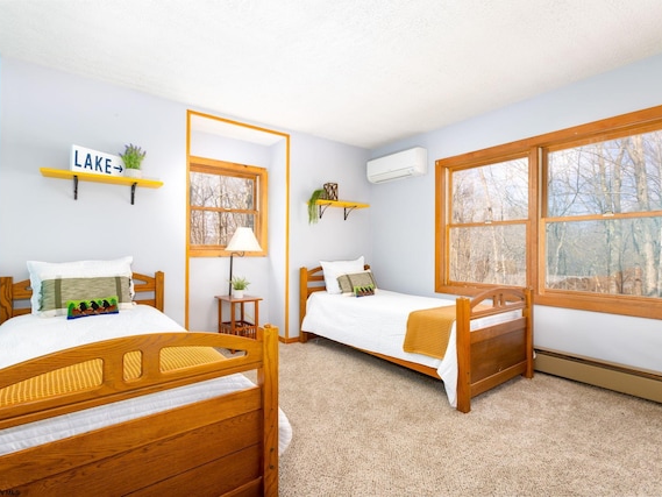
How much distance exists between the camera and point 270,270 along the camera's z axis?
427 centimetres

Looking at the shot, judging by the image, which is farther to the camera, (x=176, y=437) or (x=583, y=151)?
(x=583, y=151)

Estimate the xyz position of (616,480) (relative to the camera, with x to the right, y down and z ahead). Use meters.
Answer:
(1.37, 1.11, 1.73)

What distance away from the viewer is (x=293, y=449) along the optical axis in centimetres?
190

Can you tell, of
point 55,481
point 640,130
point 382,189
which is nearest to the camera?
point 55,481

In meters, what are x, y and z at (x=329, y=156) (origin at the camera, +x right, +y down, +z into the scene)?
(-0.02, -1.18, 4.46)

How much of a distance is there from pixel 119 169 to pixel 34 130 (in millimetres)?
622

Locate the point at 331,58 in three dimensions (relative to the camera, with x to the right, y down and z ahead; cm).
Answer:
(0, -140, 257)

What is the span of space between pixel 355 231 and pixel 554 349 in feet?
8.28

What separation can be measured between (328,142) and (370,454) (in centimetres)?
356

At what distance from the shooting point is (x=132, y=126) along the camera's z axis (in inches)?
118

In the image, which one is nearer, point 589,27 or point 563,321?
point 589,27

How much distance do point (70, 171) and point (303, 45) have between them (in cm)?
193

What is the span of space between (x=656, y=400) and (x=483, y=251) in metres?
1.75

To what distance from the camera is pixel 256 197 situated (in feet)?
14.1

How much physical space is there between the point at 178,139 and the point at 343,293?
2295mm

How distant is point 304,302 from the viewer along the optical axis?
4068mm

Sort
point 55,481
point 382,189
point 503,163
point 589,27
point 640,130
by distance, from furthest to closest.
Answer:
point 382,189
point 503,163
point 640,130
point 589,27
point 55,481

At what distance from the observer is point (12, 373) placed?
948 mm

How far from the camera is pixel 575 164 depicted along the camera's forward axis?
316cm

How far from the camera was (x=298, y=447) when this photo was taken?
1922 mm

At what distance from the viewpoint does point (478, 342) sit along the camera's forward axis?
2.57 metres

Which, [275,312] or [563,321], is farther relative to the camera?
[275,312]
